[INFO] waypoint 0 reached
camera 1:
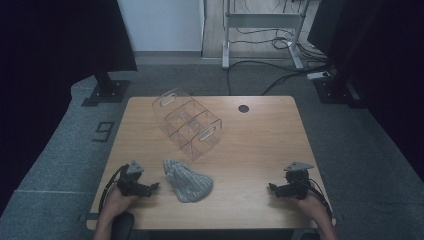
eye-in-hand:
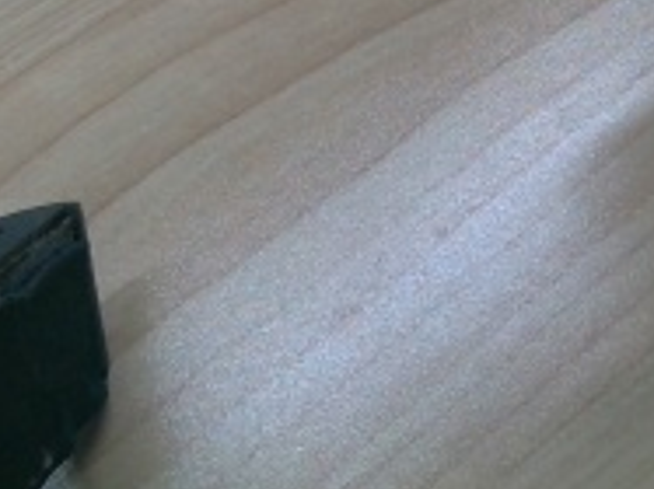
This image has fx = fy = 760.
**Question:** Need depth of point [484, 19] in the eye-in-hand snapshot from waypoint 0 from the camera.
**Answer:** approx. 0.116 m

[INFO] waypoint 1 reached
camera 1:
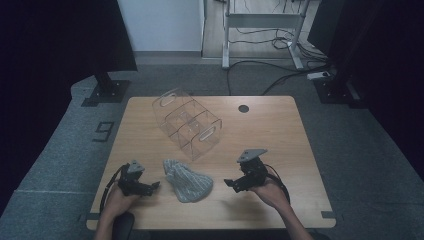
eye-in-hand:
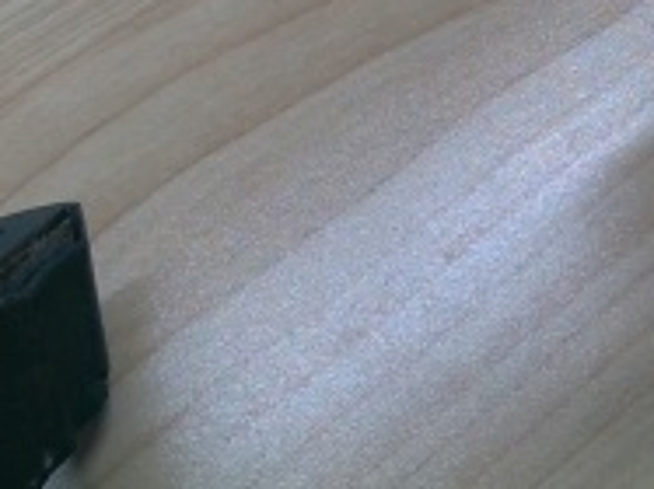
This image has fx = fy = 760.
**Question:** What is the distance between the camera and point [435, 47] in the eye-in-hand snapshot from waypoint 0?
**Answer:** approx. 0.115 m

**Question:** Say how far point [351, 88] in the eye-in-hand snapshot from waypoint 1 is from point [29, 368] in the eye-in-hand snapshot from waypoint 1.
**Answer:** approx. 0.060 m

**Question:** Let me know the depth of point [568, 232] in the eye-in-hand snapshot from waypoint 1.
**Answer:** approx. 0.101 m

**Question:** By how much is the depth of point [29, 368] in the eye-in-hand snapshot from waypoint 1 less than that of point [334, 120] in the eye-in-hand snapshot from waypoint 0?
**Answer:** 0.035 m

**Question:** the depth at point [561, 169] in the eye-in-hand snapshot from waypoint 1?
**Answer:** approx. 0.105 m

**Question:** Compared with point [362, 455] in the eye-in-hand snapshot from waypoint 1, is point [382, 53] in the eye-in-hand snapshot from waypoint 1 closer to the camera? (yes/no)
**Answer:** no

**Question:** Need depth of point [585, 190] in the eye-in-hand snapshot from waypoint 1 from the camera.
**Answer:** approx. 0.103 m

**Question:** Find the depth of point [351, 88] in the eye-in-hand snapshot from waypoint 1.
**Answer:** approx. 0.113 m

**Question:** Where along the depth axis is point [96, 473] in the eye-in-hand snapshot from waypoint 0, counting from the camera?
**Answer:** approx. 0.096 m

